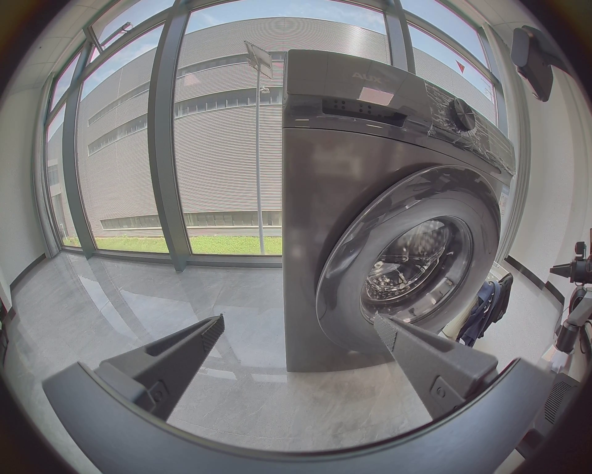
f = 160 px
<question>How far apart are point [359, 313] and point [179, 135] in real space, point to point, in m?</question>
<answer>approximately 1.278 metres</answer>
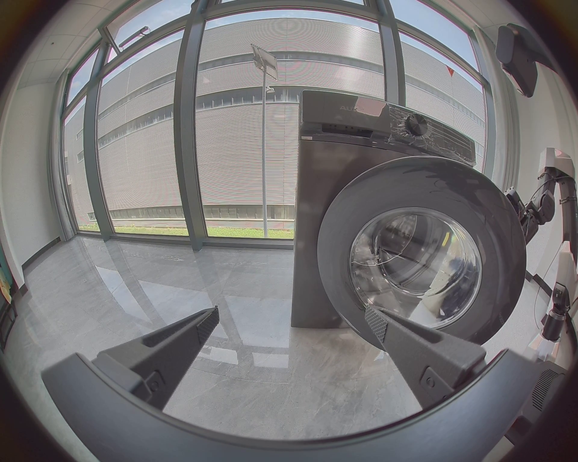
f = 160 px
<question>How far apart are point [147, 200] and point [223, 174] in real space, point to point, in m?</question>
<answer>approximately 0.856 metres</answer>
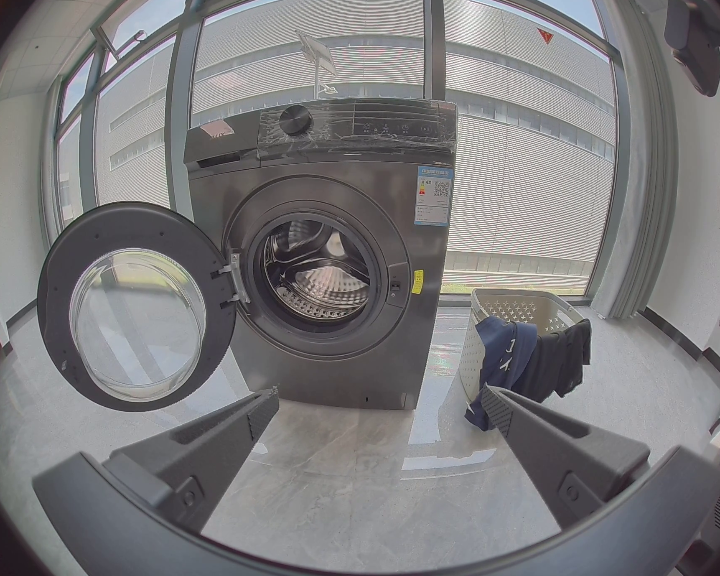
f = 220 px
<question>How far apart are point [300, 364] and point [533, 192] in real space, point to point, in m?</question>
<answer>approximately 1.499 metres</answer>
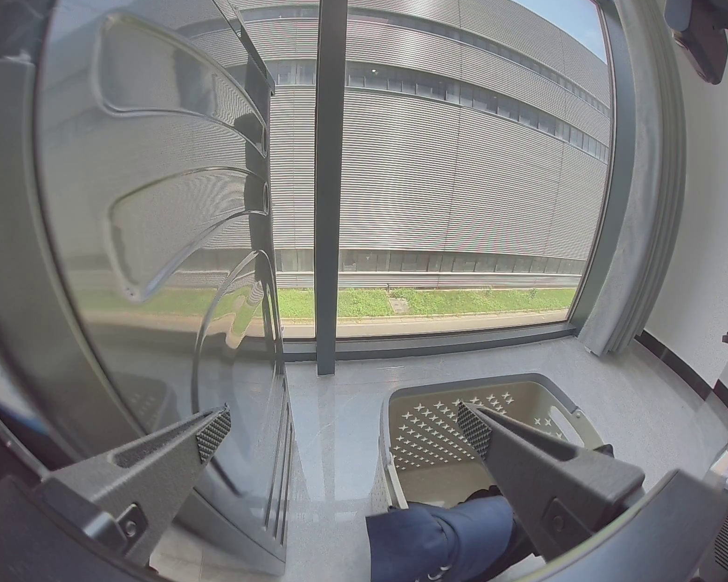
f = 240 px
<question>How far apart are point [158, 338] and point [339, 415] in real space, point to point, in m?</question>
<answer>approximately 0.728 metres</answer>
